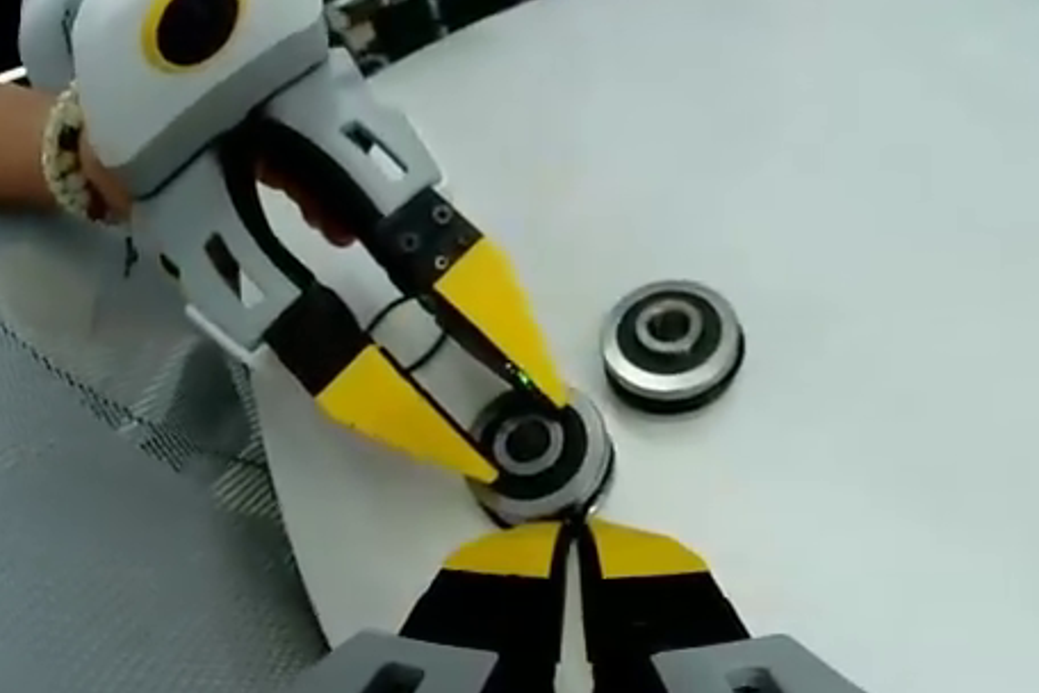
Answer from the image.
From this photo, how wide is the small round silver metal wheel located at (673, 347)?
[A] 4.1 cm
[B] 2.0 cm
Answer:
A
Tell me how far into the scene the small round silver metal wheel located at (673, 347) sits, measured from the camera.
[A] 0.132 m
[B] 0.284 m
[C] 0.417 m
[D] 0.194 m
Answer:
A
